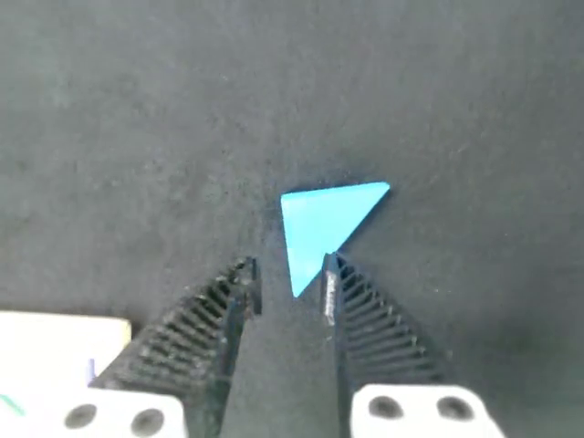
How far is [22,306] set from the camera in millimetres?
147

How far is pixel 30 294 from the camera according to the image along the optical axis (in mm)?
146

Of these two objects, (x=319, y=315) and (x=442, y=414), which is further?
(x=319, y=315)

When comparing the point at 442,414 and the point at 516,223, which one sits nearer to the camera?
the point at 442,414

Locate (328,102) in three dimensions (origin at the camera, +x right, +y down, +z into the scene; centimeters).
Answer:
(1.3, -3.5, 13.2)

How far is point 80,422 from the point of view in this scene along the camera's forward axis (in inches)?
2.89

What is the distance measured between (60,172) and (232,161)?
0.183ft

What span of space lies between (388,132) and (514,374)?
0.105 meters

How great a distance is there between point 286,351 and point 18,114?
0.120 m

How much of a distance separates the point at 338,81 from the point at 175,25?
0.172ft

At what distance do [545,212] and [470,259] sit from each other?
30 millimetres

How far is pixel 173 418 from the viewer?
0.072 meters

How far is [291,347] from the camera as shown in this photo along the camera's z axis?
15.3cm

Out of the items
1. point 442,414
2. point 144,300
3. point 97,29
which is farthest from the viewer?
point 144,300

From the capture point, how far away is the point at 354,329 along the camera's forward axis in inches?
3.80

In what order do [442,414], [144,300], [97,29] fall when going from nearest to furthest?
1. [442,414]
2. [97,29]
3. [144,300]

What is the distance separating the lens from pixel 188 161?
136mm

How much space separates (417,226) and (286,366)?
0.070m

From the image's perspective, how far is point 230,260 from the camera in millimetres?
144

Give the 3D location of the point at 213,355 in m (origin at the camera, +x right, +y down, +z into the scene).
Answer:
(-0.016, 0.031, 0.089)

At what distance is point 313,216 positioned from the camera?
0.444ft

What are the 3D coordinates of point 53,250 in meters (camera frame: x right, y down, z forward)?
(-0.080, 0.013, 0.142)

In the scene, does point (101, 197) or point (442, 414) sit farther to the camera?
point (101, 197)
